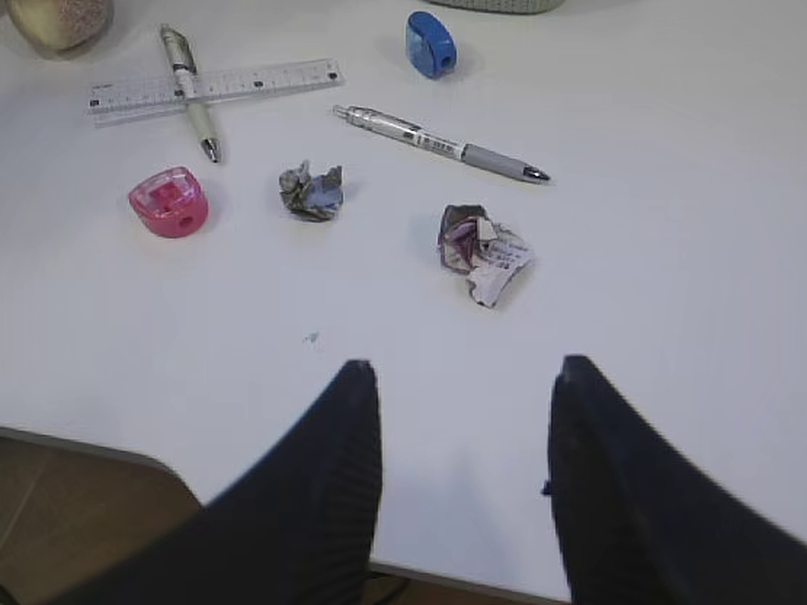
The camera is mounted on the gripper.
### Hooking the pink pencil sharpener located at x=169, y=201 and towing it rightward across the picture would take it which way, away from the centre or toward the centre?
Toward the centre

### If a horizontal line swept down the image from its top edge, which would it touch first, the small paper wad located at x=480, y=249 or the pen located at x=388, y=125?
The pen

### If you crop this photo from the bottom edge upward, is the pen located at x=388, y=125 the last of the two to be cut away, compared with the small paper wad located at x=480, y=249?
Yes

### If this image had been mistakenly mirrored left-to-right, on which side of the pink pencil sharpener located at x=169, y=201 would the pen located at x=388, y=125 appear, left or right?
Left

